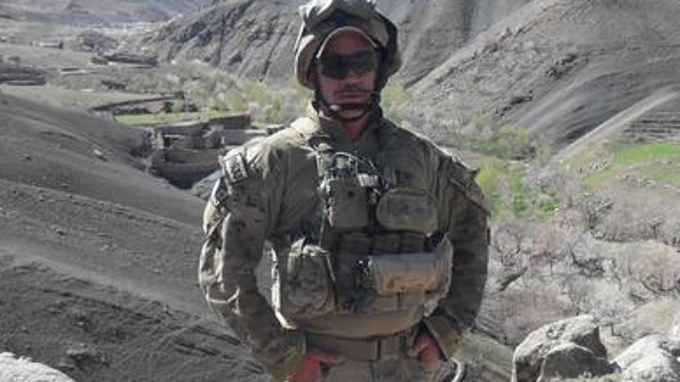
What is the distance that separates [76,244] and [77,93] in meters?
41.4

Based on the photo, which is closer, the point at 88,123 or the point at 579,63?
the point at 88,123

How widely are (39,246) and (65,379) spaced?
37.0 ft

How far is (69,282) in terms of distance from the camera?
1659 centimetres

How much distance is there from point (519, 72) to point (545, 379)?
5617 centimetres

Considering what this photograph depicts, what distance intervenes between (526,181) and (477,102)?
18.3 metres

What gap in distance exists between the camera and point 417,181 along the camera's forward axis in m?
4.29

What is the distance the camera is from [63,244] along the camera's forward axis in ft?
62.6

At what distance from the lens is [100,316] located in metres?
16.0

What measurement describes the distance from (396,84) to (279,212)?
231 ft

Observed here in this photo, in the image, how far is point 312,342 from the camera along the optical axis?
13.9 feet

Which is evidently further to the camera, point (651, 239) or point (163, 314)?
point (651, 239)

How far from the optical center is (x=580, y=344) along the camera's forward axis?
10485 mm

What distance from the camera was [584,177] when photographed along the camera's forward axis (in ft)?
148

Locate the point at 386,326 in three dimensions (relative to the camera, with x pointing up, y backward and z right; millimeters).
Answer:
(-542, -4208, 186)

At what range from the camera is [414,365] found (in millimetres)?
4294

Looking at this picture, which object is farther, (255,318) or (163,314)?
(163,314)

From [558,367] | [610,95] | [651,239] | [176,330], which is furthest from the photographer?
[610,95]

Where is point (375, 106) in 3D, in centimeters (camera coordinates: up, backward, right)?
(35, -435, 15)

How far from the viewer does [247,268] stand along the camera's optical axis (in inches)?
164

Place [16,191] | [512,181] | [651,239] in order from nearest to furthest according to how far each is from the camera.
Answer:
[16,191] < [651,239] < [512,181]

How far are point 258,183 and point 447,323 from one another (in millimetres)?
995

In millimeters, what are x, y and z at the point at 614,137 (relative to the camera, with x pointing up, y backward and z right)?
(2525, -49665, 12951)
